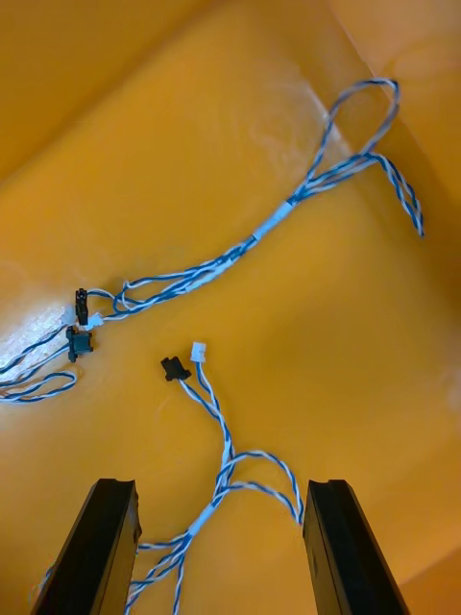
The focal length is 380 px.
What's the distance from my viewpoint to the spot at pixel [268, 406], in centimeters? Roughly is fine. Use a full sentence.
The depth of the spot at pixel [268, 406] is 17 centimeters.
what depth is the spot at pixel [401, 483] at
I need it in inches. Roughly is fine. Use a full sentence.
Relative to the camera, the spot at pixel [401, 483] sits at a depth of 7 inches.
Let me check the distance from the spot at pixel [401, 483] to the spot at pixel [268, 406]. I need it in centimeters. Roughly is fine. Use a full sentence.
Measured point to point, the spot at pixel [401, 483] and the spot at pixel [268, 406] are 8 centimeters apart.
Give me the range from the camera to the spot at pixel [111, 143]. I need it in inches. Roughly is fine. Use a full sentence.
The range from the camera to the spot at pixel [111, 143] is 6 inches.
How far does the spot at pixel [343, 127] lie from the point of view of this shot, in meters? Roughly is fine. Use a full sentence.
The depth of the spot at pixel [343, 127] is 0.16 meters.
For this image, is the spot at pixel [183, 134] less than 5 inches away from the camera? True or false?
False.
